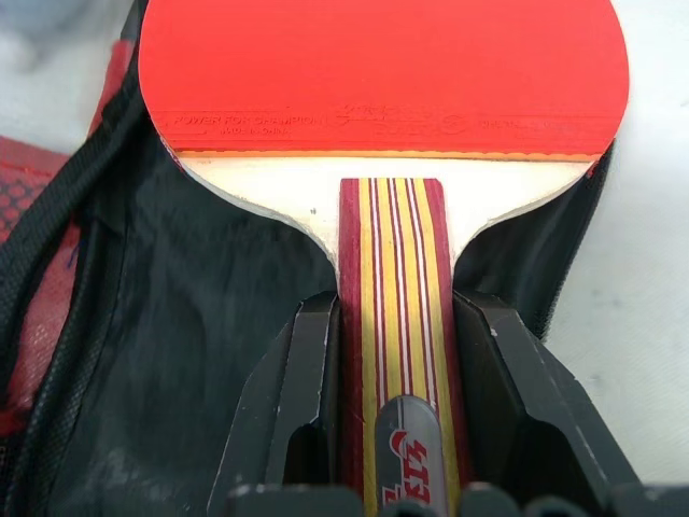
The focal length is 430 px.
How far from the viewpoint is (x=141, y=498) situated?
108 mm

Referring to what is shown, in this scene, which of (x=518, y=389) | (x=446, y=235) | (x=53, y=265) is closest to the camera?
(x=518, y=389)

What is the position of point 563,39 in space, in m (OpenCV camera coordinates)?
(0.063, -0.062, 0.120)

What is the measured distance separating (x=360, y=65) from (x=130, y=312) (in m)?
0.098

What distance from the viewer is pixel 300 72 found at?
0.114 meters

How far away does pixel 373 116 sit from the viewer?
0.366 ft

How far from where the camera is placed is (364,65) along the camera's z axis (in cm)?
11.5

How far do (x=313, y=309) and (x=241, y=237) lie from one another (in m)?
0.058

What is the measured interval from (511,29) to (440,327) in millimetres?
90

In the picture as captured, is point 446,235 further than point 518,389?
Yes

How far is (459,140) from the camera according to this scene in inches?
4.37

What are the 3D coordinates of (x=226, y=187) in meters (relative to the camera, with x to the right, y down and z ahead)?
(-0.027, -0.016, 0.102)

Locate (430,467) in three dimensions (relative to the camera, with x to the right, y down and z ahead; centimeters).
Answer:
(1.5, 3.5, 7.0)

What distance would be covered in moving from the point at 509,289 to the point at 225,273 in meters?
0.083

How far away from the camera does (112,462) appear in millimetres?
112

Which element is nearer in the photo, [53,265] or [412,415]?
[412,415]

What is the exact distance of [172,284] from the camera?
12.8cm

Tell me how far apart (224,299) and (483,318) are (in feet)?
0.254

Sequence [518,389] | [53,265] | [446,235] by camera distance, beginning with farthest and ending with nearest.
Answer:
[53,265] > [446,235] > [518,389]

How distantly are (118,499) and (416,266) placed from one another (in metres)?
0.097

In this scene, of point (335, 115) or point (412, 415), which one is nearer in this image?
point (412, 415)

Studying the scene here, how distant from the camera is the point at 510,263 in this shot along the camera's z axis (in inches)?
4.93

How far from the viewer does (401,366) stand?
0.078m
